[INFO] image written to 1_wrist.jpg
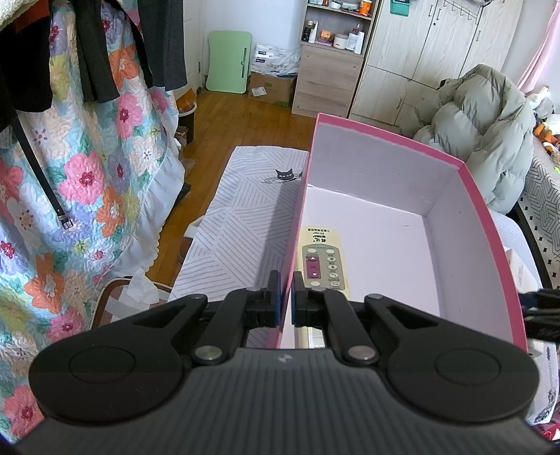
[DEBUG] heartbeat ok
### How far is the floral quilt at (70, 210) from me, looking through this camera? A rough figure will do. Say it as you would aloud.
Fifty-four centimetres

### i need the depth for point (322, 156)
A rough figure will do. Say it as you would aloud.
Thirty-one centimetres

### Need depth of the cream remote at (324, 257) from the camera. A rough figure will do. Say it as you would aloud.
Twenty-six centimetres

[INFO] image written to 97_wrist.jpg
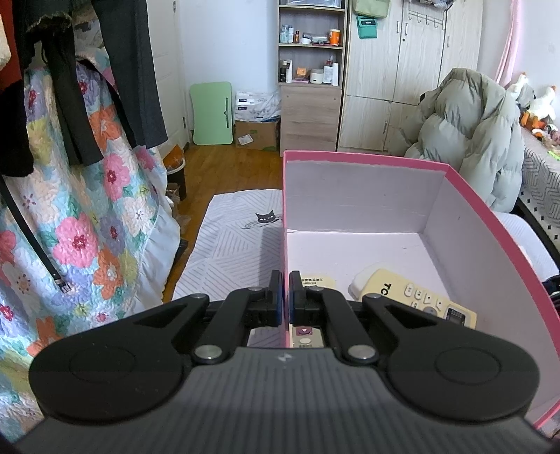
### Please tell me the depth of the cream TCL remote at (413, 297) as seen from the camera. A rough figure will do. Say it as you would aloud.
Twenty-one centimetres

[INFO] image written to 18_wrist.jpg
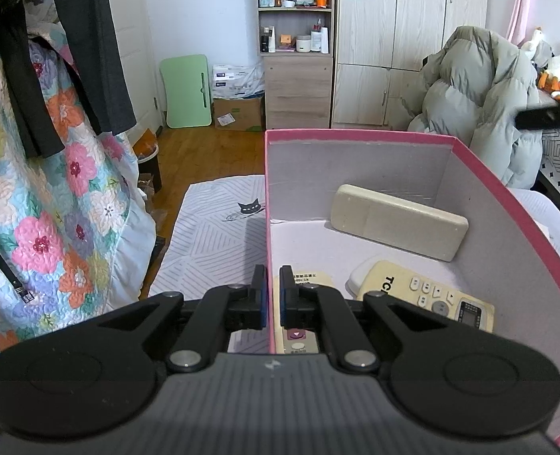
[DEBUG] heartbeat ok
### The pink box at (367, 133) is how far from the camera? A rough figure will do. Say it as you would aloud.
Twenty-six centimetres

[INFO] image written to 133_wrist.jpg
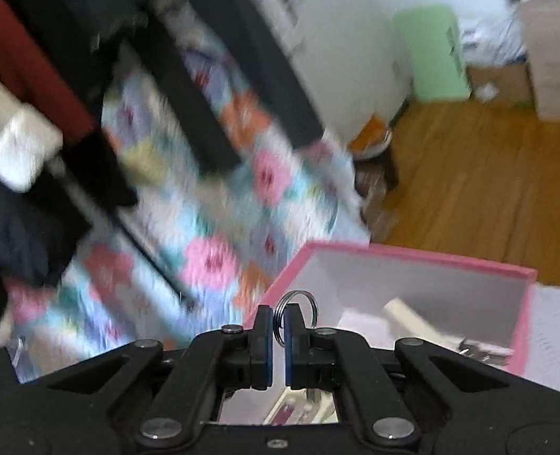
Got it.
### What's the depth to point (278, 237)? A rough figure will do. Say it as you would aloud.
One hundred seventeen centimetres

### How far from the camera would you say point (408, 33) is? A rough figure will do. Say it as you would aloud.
Two hundred four centimetres

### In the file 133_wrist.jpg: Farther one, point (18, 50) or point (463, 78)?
Point (463, 78)

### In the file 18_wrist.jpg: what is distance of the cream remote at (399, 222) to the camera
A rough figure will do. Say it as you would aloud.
Twenty-eight centimetres

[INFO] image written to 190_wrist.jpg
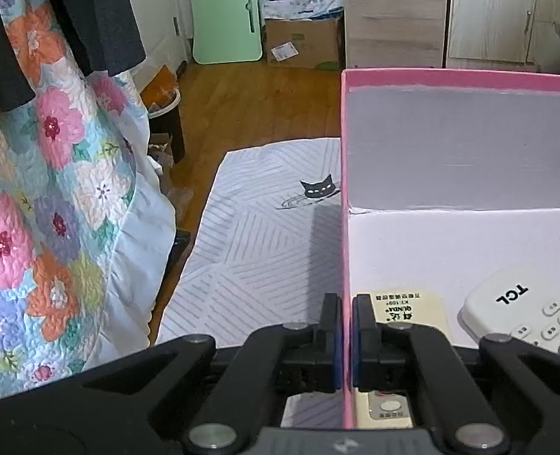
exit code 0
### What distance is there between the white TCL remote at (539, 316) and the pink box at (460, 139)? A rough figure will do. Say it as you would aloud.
Twelve centimetres

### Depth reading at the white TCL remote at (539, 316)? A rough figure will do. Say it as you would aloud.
Twenty-two centimetres

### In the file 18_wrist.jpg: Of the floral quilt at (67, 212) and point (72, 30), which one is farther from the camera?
The floral quilt at (67, 212)

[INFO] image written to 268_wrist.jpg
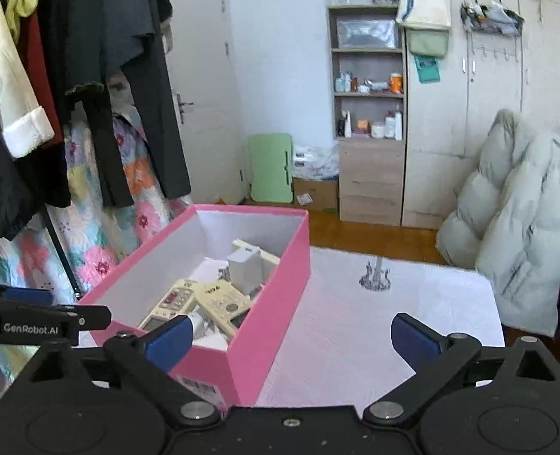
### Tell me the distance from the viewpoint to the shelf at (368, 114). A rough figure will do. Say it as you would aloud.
Two hundred eight centimetres

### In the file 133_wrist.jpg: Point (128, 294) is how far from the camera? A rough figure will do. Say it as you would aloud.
Ninety centimetres

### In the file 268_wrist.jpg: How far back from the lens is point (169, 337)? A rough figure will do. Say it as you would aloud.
Ten centimetres

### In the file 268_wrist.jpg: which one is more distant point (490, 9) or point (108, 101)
Point (490, 9)

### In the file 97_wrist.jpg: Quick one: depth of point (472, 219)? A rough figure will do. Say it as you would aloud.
Twenty-two centimetres

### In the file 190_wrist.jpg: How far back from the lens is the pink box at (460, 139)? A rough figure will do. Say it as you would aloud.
Twenty-seven centimetres

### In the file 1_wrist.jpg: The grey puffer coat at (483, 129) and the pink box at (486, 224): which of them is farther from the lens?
The grey puffer coat

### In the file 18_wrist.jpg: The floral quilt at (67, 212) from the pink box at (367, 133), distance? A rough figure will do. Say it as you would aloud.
Eighty-three centimetres

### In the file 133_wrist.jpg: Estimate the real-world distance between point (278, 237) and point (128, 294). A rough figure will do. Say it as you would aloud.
Forty-seven centimetres

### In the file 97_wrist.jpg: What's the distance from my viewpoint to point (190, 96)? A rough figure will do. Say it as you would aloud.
Two hundred four centimetres

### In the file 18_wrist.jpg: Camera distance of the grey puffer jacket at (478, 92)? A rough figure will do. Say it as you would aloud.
Seventy-four centimetres

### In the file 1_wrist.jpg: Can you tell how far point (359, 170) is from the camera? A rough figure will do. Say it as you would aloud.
Thirty-two centimetres

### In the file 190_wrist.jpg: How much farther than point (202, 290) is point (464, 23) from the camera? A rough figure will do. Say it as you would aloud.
One hundred forty-one centimetres

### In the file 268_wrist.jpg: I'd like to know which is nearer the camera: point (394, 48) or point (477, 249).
Point (477, 249)

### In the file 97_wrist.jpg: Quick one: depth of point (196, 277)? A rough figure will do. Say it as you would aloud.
Twenty-six centimetres

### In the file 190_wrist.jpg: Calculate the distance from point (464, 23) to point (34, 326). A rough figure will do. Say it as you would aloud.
One hundred eighty-eight centimetres

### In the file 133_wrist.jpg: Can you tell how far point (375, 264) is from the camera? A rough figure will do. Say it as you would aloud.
Thirty-two centimetres

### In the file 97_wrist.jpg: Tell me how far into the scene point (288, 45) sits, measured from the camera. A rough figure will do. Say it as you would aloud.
One hundred fifty-five centimetres

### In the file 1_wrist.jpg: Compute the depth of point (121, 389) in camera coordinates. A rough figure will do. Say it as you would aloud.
Four centimetres

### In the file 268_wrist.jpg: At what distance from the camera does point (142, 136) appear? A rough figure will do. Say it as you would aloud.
One hundred twelve centimetres

